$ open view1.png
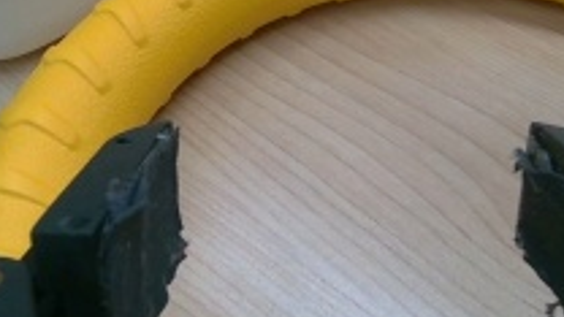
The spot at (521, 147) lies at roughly 20cm from the camera.
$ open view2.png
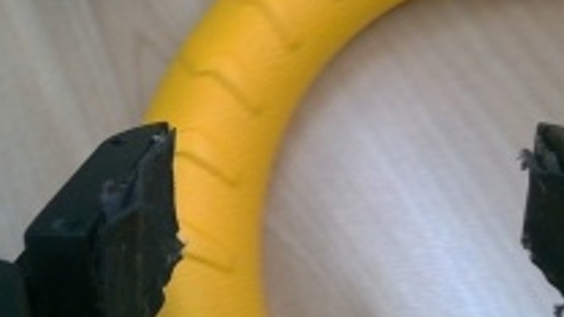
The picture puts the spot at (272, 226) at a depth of 19cm.
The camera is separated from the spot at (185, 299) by 15cm.
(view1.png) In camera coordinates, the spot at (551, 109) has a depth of 21cm.
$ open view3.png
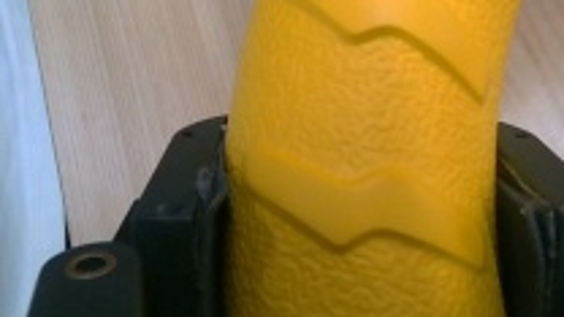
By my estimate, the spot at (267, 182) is 8cm from the camera.
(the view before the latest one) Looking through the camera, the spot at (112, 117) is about 21cm away.
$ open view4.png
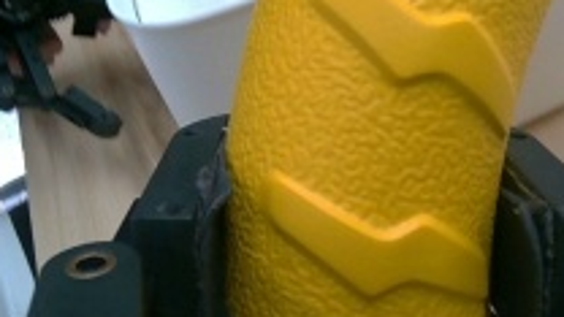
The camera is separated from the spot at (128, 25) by 22cm.
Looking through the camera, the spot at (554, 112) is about 33cm away.
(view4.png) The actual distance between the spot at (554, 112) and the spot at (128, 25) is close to 24cm.
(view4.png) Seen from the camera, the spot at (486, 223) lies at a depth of 8cm.
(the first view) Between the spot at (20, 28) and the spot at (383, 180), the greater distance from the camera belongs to the spot at (20, 28).
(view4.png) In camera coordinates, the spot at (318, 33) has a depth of 7cm.
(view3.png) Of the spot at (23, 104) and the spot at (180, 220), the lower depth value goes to the spot at (180, 220).
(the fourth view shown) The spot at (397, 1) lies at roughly 7cm from the camera.
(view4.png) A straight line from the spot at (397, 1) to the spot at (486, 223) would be 3cm long.
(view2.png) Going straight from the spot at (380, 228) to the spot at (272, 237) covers 3cm.
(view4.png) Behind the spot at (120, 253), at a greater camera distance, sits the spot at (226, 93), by 17cm.
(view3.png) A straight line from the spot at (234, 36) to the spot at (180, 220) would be 14cm long.
